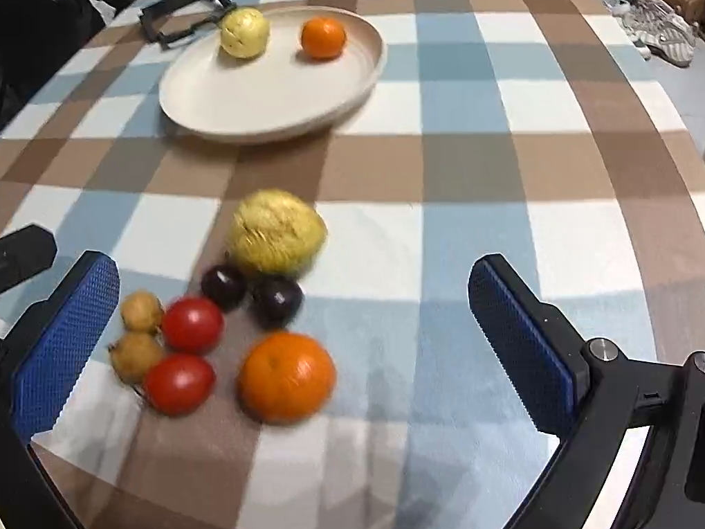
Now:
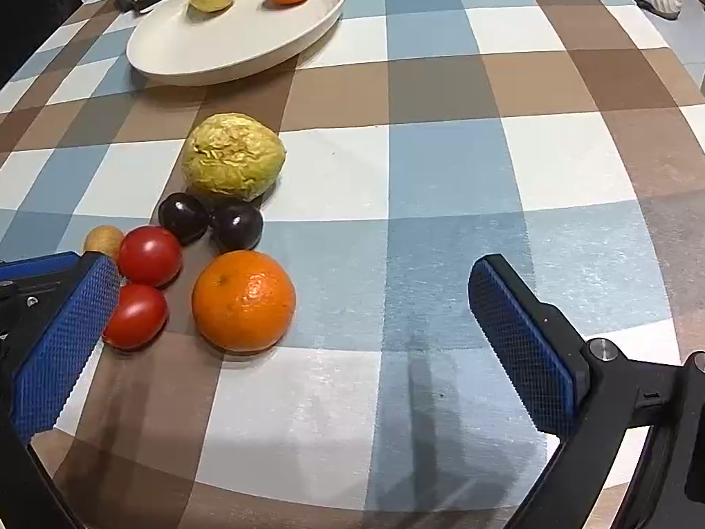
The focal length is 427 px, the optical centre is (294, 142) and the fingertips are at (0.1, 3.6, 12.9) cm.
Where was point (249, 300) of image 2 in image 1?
[295, 380]
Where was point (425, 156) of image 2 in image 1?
[455, 238]
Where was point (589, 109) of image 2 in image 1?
[608, 197]
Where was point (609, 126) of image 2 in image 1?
[625, 214]
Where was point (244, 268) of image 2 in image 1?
[292, 350]
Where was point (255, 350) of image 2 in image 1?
[296, 419]
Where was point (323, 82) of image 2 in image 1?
[359, 152]
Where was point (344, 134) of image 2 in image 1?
[379, 210]
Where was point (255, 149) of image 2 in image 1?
[302, 234]
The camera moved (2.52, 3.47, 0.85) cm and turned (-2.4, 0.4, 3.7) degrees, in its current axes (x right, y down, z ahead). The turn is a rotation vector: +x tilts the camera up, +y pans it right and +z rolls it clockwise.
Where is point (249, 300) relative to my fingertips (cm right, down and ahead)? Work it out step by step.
In image 1: (295, 380)
Lens distortion: too large to triangulate
Estimated depth ≈ 16.3 cm
Right of the camera ≈ -1.8 cm
Down from the camera ≈ 6.4 cm
From the fingertips = (right, down, depth) - fingertips = (-1.8, 6.4, 16.3) - (0.1, 3.6, 12.9) = (-1.9, 2.8, 3.4) cm
Is that point where the fingertips would close? no
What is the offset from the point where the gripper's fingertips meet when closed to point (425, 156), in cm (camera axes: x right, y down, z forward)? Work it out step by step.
In image 1: (455, 238)
Lens distortion: too large to triangulate
Estimated depth ≈ 23.7 cm
Right of the camera ≈ 7.5 cm
Down from the camera ≈ 0.8 cm
From the fingertips = (right, down, depth) - fingertips = (7.5, 0.8, 23.7) - (0.1, 3.6, 12.9) = (7.4, -2.8, 10.8) cm
Is that point where the fingertips would close? no
